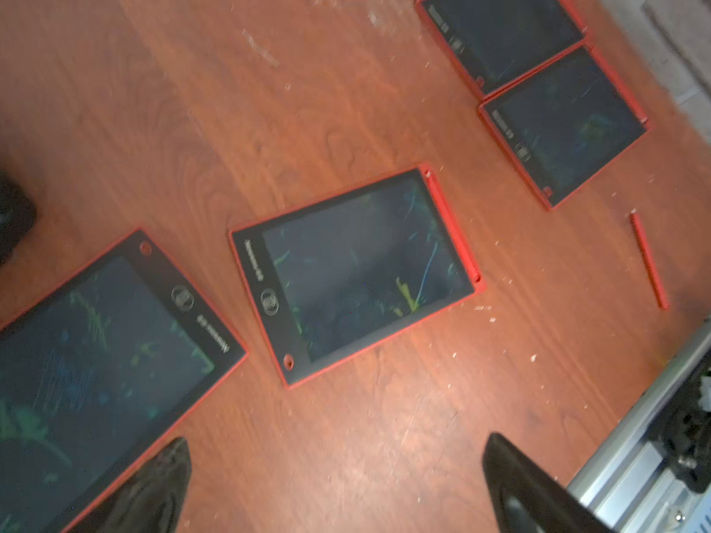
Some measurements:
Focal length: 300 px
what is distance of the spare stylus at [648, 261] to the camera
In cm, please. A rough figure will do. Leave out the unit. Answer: 37
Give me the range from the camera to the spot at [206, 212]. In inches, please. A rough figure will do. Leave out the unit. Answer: 11
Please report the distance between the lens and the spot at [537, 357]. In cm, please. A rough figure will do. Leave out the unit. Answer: 31
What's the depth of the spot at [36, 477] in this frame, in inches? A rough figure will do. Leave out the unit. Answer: 8
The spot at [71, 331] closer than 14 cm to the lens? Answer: no
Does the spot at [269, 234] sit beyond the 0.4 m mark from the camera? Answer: no
